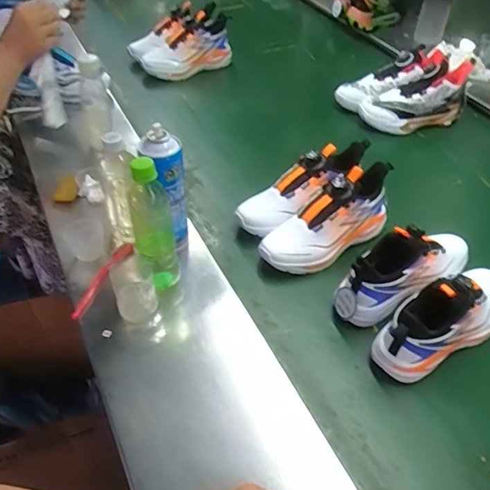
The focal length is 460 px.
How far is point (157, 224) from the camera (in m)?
0.649
